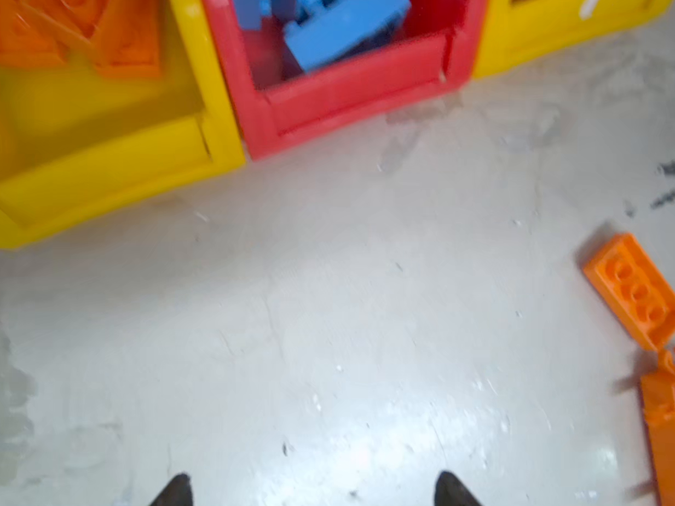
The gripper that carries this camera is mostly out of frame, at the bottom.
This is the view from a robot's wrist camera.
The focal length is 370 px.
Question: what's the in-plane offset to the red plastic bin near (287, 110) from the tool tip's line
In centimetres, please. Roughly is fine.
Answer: left: 1; up: 8

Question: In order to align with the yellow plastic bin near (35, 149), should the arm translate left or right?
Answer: left

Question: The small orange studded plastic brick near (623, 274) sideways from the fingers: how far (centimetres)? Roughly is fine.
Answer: right: 19

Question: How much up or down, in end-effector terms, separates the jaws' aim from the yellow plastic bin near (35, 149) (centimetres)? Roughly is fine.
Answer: up: 6

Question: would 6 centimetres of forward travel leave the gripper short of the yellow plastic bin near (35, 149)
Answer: Yes

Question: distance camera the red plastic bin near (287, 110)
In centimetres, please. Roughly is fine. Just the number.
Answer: 17

